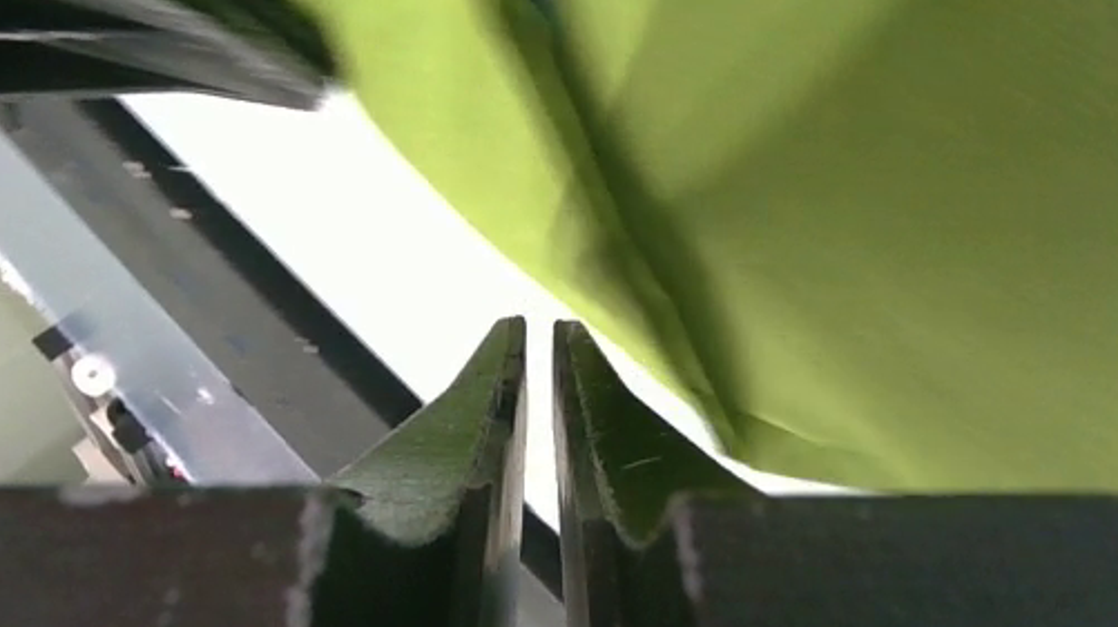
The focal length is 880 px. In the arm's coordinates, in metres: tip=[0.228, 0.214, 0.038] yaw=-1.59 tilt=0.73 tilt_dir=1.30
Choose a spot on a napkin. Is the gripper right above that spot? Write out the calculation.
Napkin: at (893, 70)
Going straight down, the gripper lands at: (598, 280)
Offset right in the picture ≈ 0.040 m
Offset up in the picture ≈ 0.057 m
Picture right, in the arm's axes = (cos(yaw), sin(yaw)) = (cos(-1.59), sin(-1.59)) = (-0.019, -1.000)
Picture up, in the arm's axes = (-sin(yaw), cos(yaw)) = (1.000, -0.019)
Move = offset right · picture right + offset up · picture up = 0.040 · (-0.019, -1.000) + 0.057 · (1.000, -0.019) = (0.056, -0.041) m
Goal = tip + move = (0.228, 0.214) + (0.056, -0.041) = (0.284, 0.173) m
Distance to move = √(0.056² + (-0.041)²) = 0.069 m
Lined up (within 0.02 m)? 0.069 ≥ 0.02, so no
